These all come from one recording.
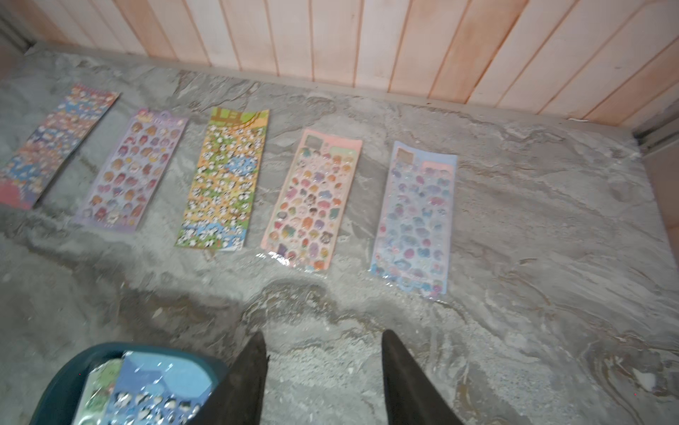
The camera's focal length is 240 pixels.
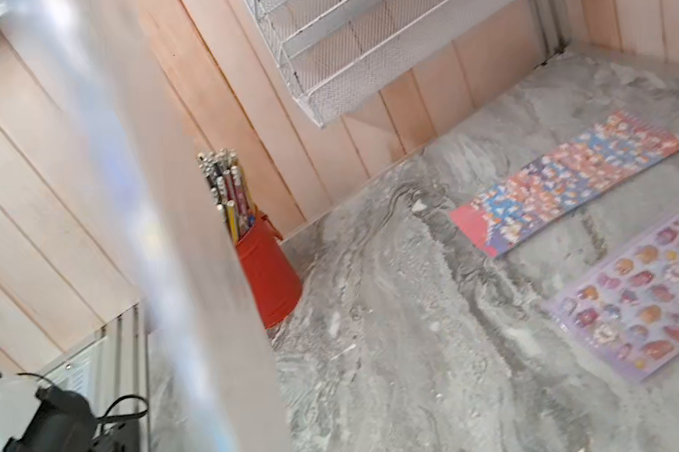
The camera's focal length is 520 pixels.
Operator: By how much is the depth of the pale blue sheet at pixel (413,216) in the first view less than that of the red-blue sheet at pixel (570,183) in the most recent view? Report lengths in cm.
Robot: 22.9 cm
